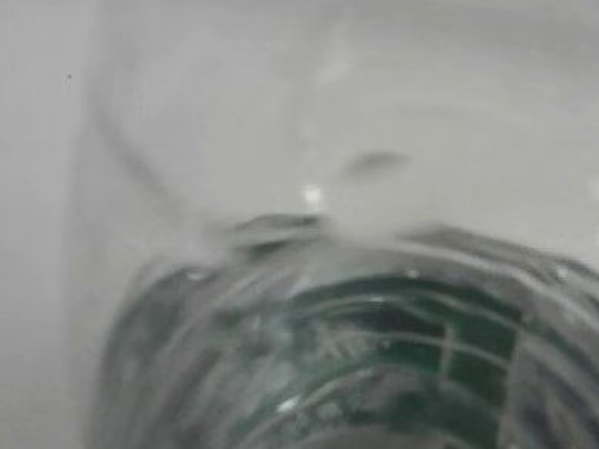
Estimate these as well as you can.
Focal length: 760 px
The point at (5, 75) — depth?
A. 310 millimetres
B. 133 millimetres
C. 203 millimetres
A.
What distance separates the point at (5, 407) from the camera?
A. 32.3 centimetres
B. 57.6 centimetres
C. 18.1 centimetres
C.
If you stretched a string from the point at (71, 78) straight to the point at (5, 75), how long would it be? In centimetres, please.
2.4 centimetres.
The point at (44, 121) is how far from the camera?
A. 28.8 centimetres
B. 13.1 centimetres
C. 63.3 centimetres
A.
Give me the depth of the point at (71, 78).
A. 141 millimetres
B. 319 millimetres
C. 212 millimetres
B.
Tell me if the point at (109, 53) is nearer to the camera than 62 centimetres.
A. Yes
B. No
A.
